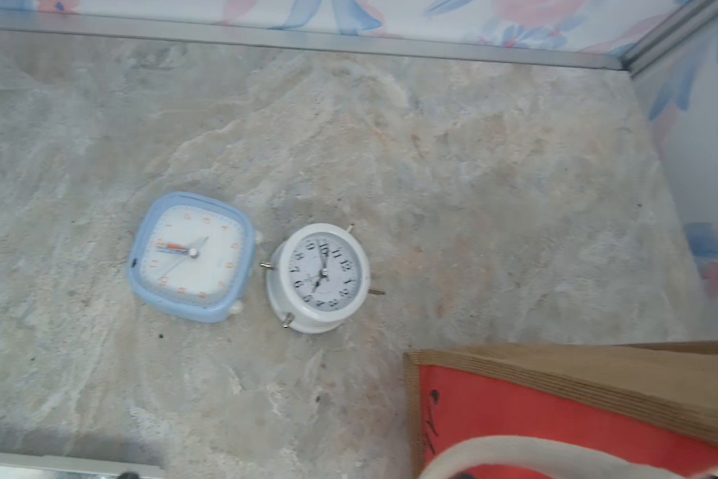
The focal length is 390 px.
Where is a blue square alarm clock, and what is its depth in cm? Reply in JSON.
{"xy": [191, 262], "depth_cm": 31.4}
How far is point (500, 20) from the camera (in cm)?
49.2
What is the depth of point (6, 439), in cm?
28.5
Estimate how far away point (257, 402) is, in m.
0.331
